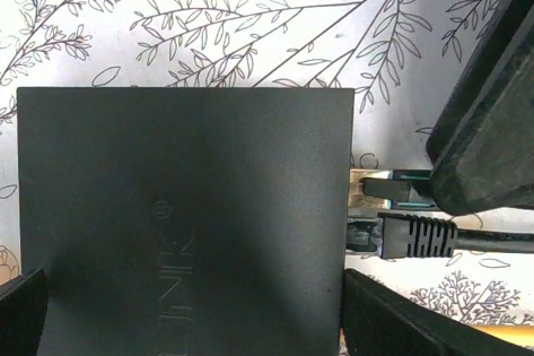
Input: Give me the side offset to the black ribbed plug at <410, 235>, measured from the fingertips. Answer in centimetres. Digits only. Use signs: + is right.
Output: 6.5
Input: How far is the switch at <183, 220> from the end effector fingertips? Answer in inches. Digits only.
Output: 0.7
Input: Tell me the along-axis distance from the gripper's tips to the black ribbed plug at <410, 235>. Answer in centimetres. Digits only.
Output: 0.6
